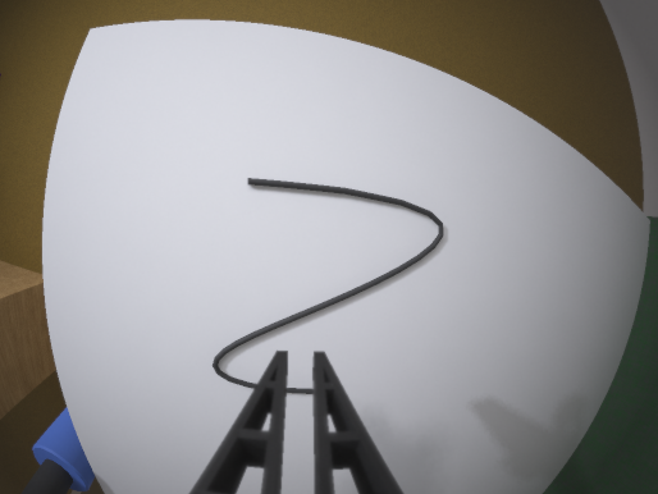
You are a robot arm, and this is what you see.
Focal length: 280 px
Input: is the camera less than 40 cm away from the spot at pixel x=352, y=3
Format: JSON
Output: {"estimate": false}
Input: the depth at the spot at pixel x=242, y=159? Answer in cm. Format: JSON
Output: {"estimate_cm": 17.6}
Input: Give me the range from the camera to the spot at pixel x=473, y=289. Answer in cm. Format: JSON
Output: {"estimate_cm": 23.4}
Input: camera to the spot at pixel x=173, y=271 distance pls
Answer in cm. Format: JSON
Output: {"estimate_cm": 17.4}
Input: Is the spot at pixel x=548, y=174 nearer the camera than the spot at pixel x=202, y=402, or is it the reverse? Format: JSON
Output: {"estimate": "spot at pixel x=202, y=402"}
Input: Say whether the spot at pixel x=398, y=15 is located less than 56 cm from the camera that shot this. Format: JSON
Output: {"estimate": false}
